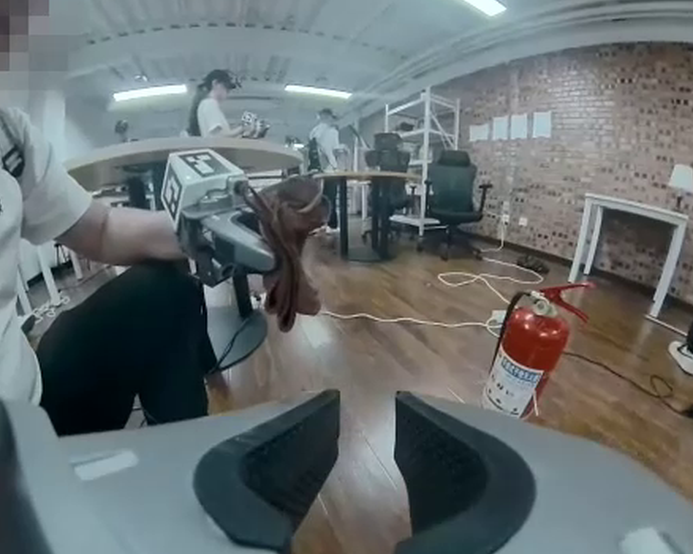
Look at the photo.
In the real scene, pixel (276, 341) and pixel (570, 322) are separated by 1.51 meters, point to point.
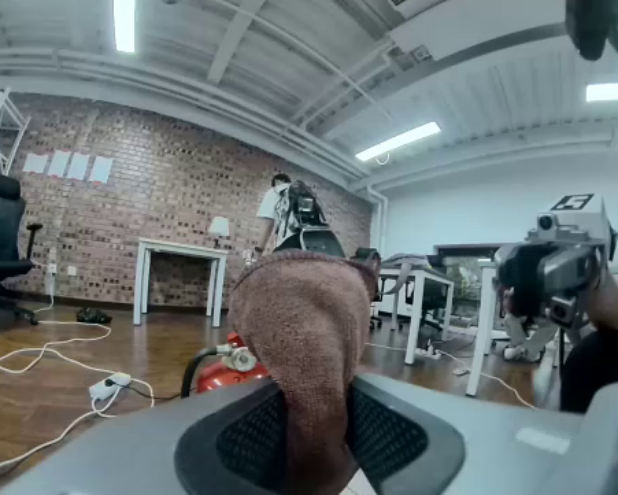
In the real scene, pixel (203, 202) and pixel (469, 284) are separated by 3.90 meters, point to point.
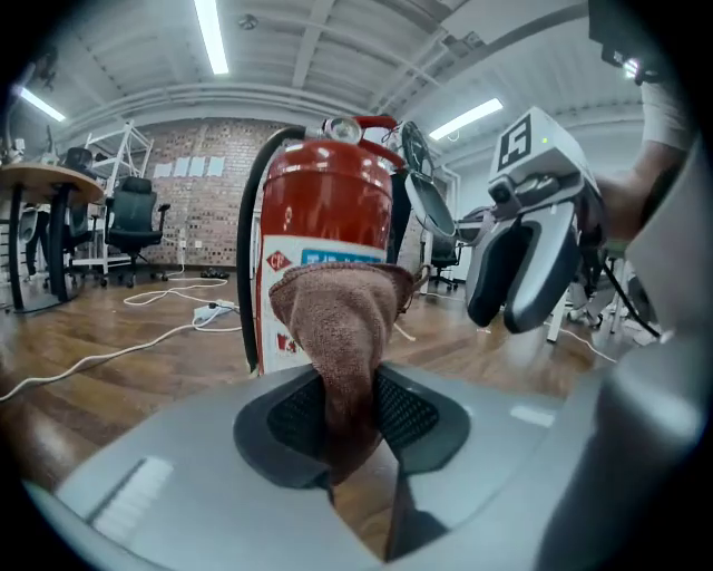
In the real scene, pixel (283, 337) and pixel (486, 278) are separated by 0.18 meters, point to point.
